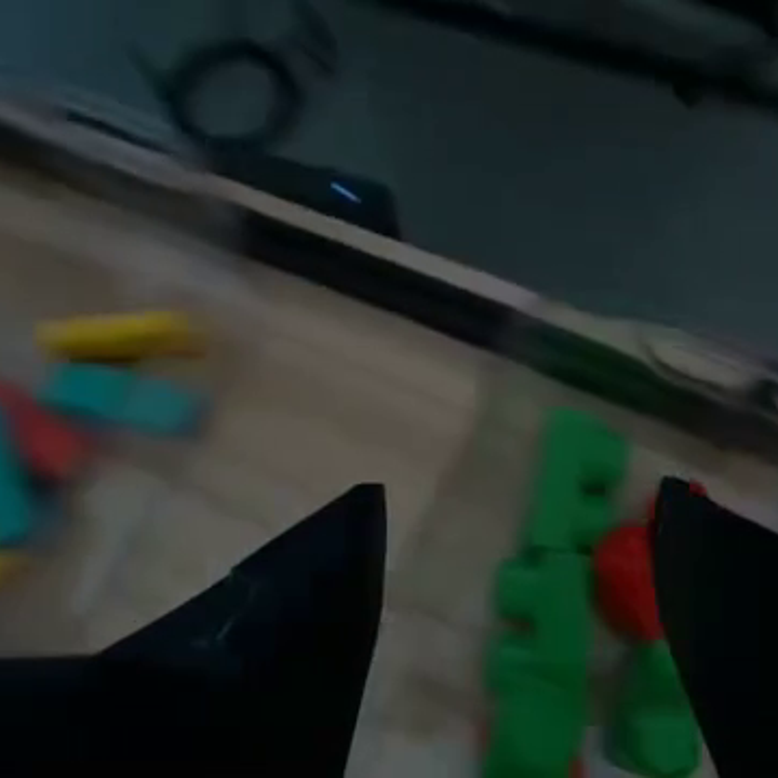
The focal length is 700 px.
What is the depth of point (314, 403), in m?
0.360
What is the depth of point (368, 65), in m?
1.508
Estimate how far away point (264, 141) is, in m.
1.460
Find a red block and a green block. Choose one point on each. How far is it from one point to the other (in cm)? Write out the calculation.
Red block: pixel (50, 441), depth ≈ 34.3 cm
Green block: pixel (584, 457), depth ≈ 30.6 cm
Gap in the image plane ≈ 25.6 cm
Depth gap = 34.3 - 30.6 = 3.7 cm
Straight-line distance = sqrt(gap in the image plane^2 + depth gap^2) = sqrt(25.6^2 + 3.7^2) = 25.9 cm
